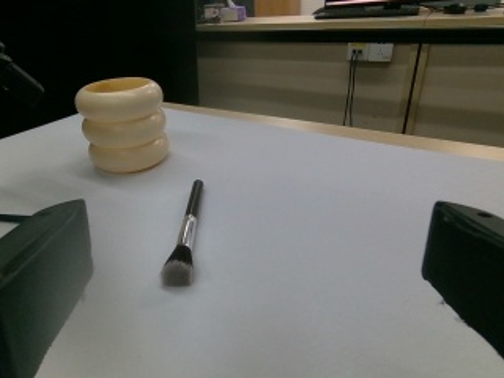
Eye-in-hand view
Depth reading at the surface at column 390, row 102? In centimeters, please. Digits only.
148.2
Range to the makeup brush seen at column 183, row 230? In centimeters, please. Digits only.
28.9
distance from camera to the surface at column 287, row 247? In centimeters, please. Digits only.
28.0
